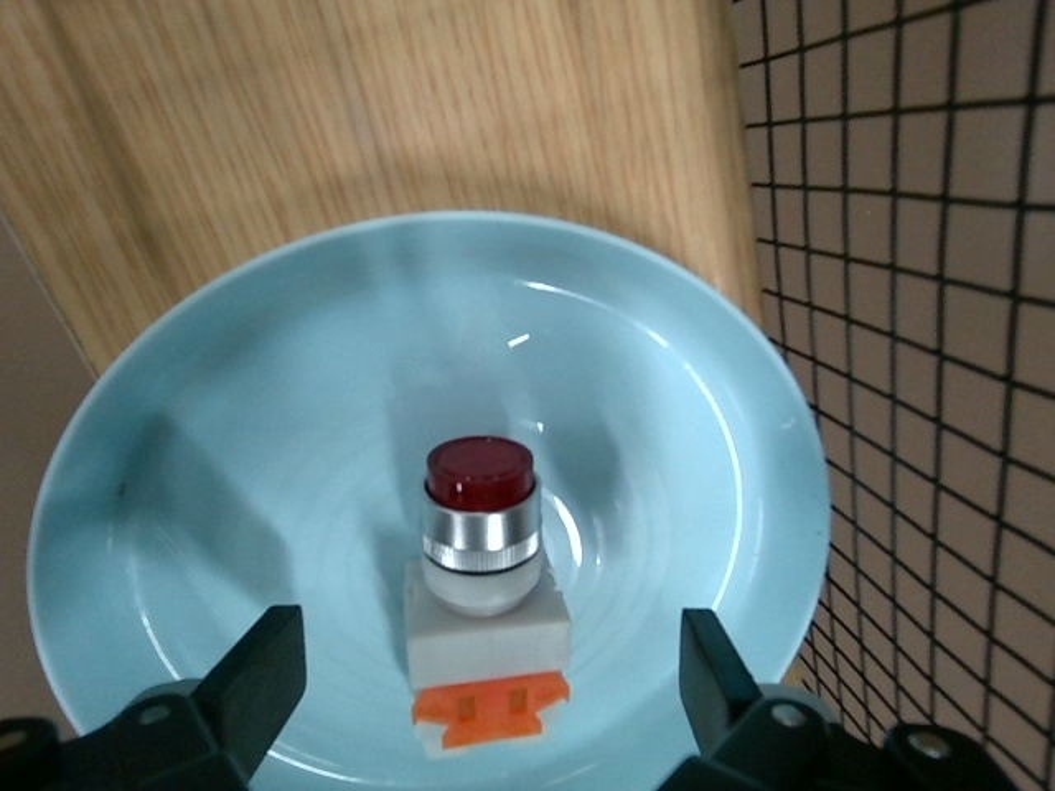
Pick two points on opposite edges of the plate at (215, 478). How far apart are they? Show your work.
True size ~ 17.2 cm
Edge pixels: (37, 501), (828, 501)
Apparent size = 828 - 37 = 791 px
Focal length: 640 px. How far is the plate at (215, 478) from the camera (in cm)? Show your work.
Depth = focal length * true size / apparent size = 640 * 17.2 / 791 = 13.9 cm
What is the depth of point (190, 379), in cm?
13.2
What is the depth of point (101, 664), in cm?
14.5
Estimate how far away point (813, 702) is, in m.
0.118
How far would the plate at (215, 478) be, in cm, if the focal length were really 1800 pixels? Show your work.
Depth = focal length * true size / apparent size = 1800 * 17.2 / 791 = 39.1 cm
